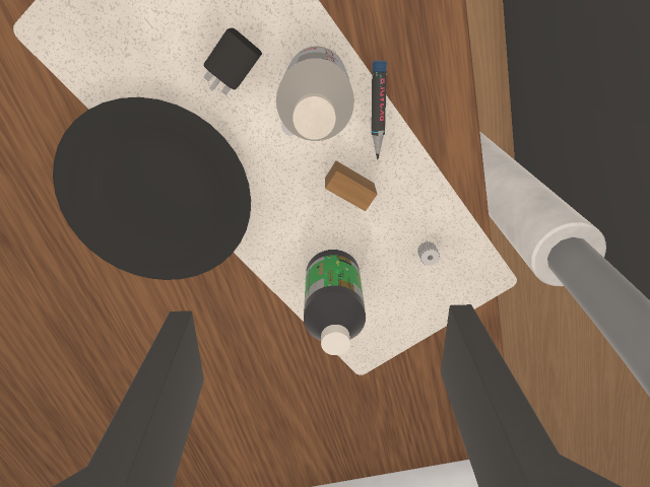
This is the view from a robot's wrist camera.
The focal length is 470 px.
Is it the block at (x=350, y=186) or the bottle at (x=315, y=84) that's farther from the camera? The block.
camera to the spot at (x=572, y=140) distance pls
Answer in mm. 1085 millimeters.
Depth-wise, the gear at (x=429, y=254) or the marker at (x=378, y=102): which comes first? The marker.
